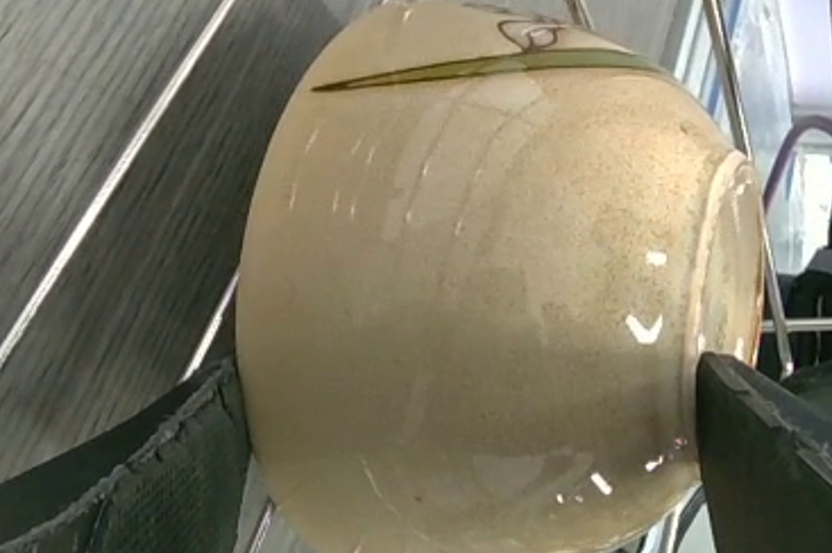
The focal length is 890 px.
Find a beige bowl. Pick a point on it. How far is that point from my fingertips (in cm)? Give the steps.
Where the fingertips would meet: pixel (485, 345), depth ~ 14.9 cm
Beige bowl: pixel (499, 252), depth ~ 12.0 cm
Ahead = object depth - fingertip depth = 12.0 - 14.9 = -2.9 cm
Right of the fingertips ~ 0.3 cm
Down from the fingertips ~ -1.6 cm
Total distance = sqrt(ahead**2 + right**2 + down**2) = sqrt((-2.9)**2 + 0.3**2 + (-1.6)**2) = 3.3 cm
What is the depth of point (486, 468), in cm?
12.3
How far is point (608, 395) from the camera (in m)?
0.124
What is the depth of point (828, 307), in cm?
35.1
